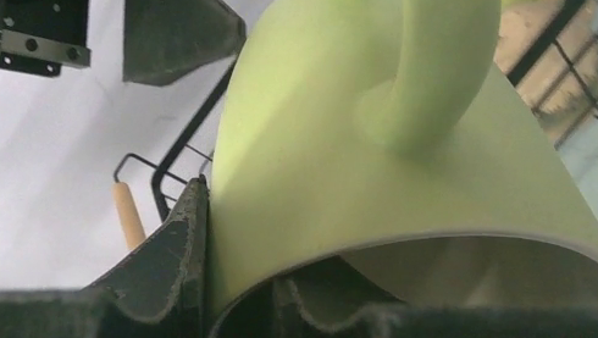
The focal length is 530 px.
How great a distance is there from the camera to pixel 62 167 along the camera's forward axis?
27.29 inches

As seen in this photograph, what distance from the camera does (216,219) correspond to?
0.103 m

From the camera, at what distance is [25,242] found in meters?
0.714

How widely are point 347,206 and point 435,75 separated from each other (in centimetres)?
2.4

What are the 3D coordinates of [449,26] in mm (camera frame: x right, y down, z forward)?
(20, -19, 72)

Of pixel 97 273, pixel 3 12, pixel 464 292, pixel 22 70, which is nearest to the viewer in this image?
pixel 464 292

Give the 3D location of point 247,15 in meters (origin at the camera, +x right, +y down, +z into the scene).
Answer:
(-0.073, -0.216, 0.723)

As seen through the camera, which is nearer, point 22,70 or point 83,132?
point 22,70

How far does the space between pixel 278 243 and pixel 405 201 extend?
2.1cm

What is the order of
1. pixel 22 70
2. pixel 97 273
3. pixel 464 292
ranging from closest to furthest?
pixel 464 292 < pixel 22 70 < pixel 97 273

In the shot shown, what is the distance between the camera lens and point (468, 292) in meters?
0.124

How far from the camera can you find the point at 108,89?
675mm

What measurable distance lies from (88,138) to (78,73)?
0.093 meters

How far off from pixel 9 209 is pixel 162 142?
8.97 inches

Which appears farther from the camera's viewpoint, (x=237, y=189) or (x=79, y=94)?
(x=79, y=94)

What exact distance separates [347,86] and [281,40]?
3.0 centimetres

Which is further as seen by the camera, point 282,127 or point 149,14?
point 149,14

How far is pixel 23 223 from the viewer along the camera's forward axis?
702 millimetres

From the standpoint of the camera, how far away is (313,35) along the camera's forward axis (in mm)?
115

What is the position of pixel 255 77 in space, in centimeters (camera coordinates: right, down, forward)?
(-1.0, -2.1, 11.9)

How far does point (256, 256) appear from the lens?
8.8cm

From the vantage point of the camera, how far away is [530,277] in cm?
11.6

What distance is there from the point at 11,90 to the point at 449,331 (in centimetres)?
69.8
